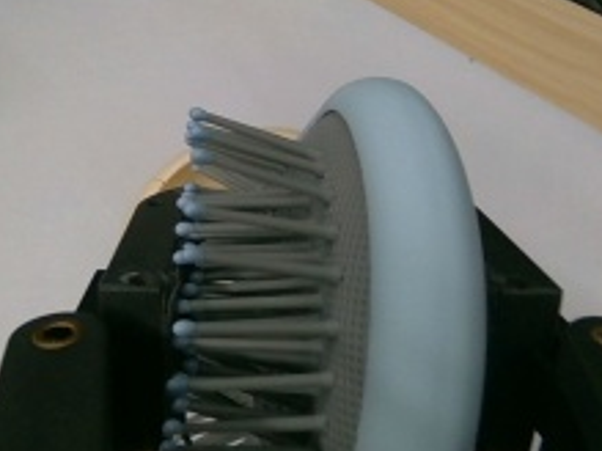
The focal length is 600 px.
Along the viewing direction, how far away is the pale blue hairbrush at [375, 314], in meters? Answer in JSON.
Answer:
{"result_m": 0.068}
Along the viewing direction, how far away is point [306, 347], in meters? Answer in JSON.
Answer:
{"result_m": 0.075}
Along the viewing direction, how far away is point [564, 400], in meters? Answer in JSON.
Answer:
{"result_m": 0.069}
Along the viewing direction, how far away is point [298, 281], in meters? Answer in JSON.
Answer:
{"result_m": 0.077}
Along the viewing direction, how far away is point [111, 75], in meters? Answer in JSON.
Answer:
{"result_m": 0.379}
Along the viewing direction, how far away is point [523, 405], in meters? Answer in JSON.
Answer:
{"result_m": 0.079}
